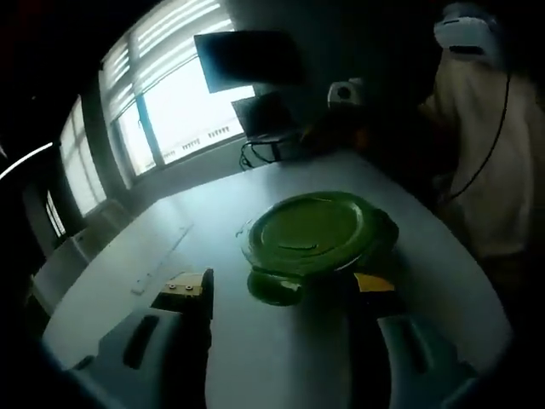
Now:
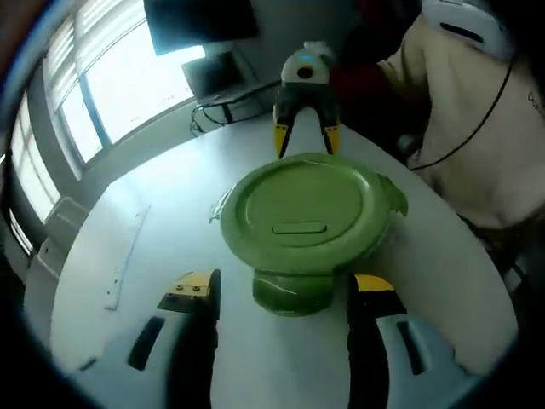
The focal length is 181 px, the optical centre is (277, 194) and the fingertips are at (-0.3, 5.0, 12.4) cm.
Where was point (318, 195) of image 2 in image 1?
[319, 223]
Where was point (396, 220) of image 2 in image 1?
[399, 250]
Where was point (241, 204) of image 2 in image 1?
[259, 227]
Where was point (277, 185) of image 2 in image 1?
[290, 215]
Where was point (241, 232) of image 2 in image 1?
[255, 246]
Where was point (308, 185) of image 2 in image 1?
[314, 215]
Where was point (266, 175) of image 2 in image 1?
[283, 207]
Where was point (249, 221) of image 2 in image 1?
[262, 239]
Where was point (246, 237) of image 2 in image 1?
[256, 248]
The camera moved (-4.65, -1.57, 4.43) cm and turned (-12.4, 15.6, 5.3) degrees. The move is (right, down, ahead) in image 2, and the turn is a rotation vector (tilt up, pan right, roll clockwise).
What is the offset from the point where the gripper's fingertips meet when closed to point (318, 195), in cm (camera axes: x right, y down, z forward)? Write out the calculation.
Match in image 1: (319, 223)
Lens distortion: small
Corrected for the turn = (319, 223) rotated by (12.4, -15.6, -5.3) degrees = (269, 182)
Shift in x = 269 - 318 = -49 px
Pixels from centre = 269 - 277 = -8 px
Depth = (focal length * move right - pixels from centre * move ahead) / shift = (181 * (-4.65) - (-8) * 4.43) / (-49) = (-841.65 - (-35.44)) / (-49) = -806.21 / (-49) = 16.5 cm
Right of the camera = (x - centre x) * depth / focal length = (318 - 277) * 16.5 / 181 = 3.7 cm
Down from the camera = (y - centre y) * depth / focal length = (195 - 194) * 16.5 / 181 = 0.1 cm
From the fingertips = (right, down, depth) - fingertips = (3.7, 0.1, 16.5) - (-0.3, 5.0, 12.4) = (4.0, -4.9, 4.1) cm
Is that point where the fingertips would close? no
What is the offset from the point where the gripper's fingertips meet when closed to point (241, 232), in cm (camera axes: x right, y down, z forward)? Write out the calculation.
Match in image 1: (255, 246)
Lens distortion: small
Corrected for the turn = (255, 246) rotated by (12.4, -15.6, -5.3) degrees = (207, 212)
Shift in x = 207 - 241 = -34 px
Pixels from centre = 207 - 277 = -70 px
Depth = (focal length * move right - pixels from centre * move ahead) / shift = (181 * (-4.65) - (-70) * 4.43) / (-34) = (-841.65 - (-310.1)) / (-34) = -531.55 / (-34) = 15.6 cm
Right of the camera: about -3.2 cm
Down from the camera: about 3.4 cm
From the fingertips = (right, down, depth) - fingertips = (-3.2, 3.4, 15.6) - (-0.3, 5.0, 12.4) = (-2.9, -1.6, 3.2) cm
Is that point where the fingertips would close? no
